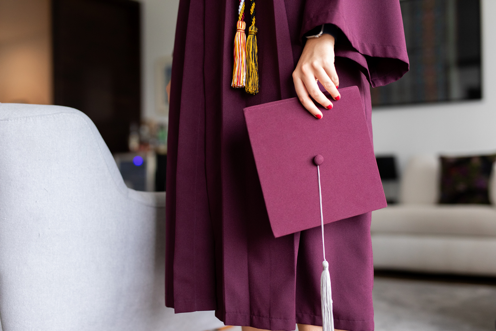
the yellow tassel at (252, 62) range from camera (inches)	41.9
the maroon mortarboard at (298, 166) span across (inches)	9.1
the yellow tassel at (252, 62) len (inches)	5.2
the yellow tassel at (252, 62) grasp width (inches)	0.8
